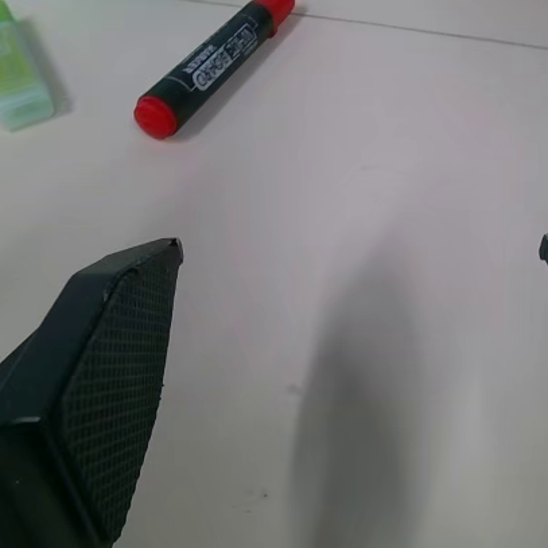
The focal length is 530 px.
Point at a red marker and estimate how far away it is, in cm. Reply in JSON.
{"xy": [214, 58], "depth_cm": 23.7}
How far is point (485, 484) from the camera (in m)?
0.12
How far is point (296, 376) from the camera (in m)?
0.14
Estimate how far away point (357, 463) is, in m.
0.12
